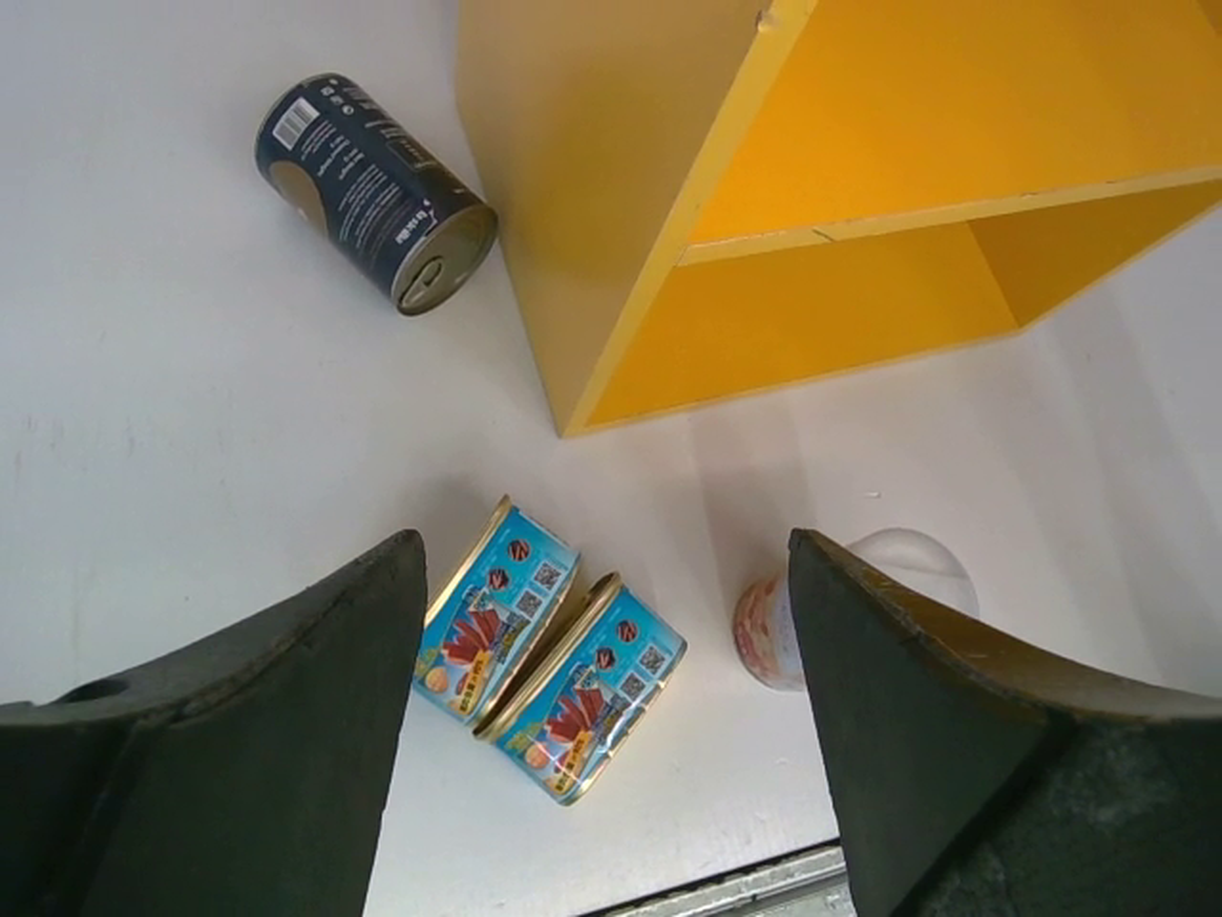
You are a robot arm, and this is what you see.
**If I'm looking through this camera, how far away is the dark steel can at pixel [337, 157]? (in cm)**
36.7 cm

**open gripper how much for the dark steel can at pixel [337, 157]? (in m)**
0.065 m

